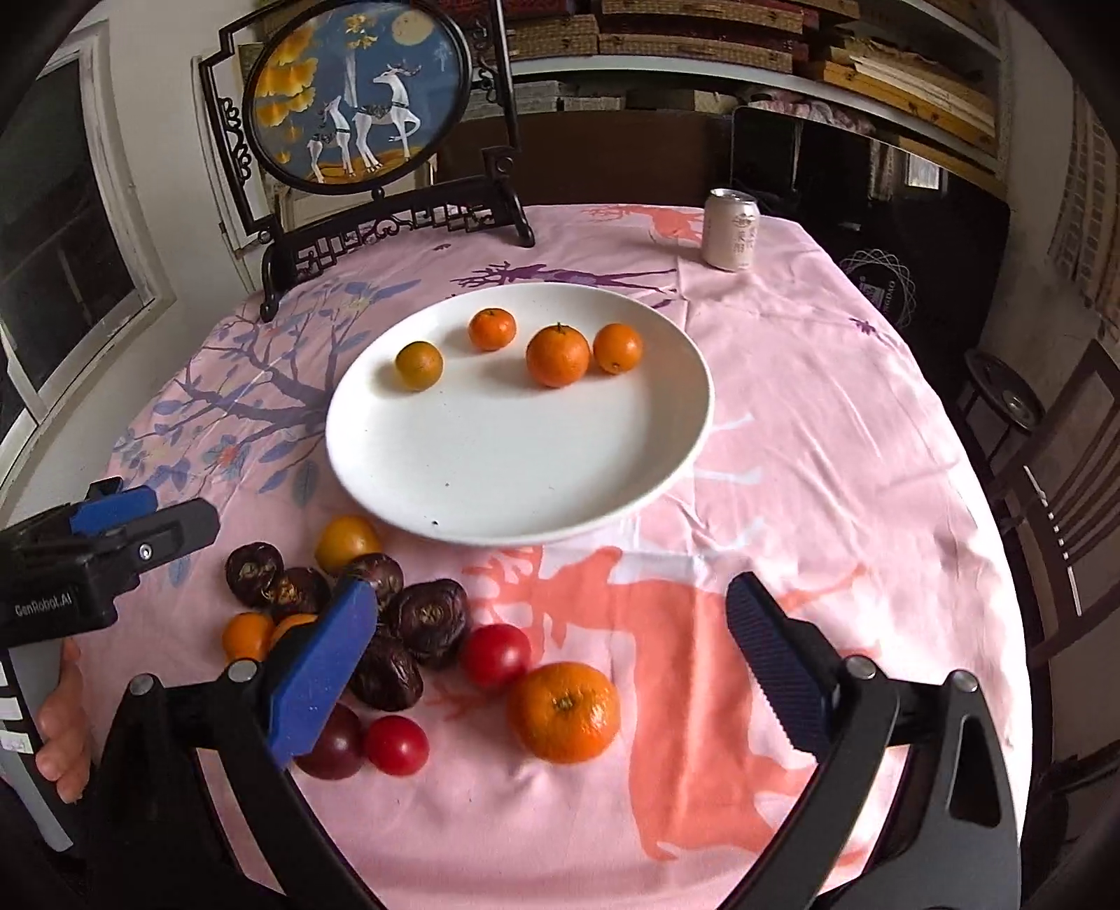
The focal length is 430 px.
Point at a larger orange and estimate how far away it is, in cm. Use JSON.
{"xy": [558, 355], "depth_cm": 28.1}
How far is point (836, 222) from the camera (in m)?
1.81
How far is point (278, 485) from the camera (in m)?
0.27
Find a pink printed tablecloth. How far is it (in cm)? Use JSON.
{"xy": [804, 435], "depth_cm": 26.0}
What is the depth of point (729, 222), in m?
0.39
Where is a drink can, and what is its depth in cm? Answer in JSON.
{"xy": [732, 228], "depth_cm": 39.7}
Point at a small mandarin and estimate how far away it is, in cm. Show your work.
Position in the image: (491, 328)
Endpoints: (468, 330), (516, 330)
Size in pixels = 516 - 468 = 48 px
Actual size ≈ 3.8 cm
Distance = focal length × actual size / size in pixels = 430 × 3.8 / 48 = 34.0 cm
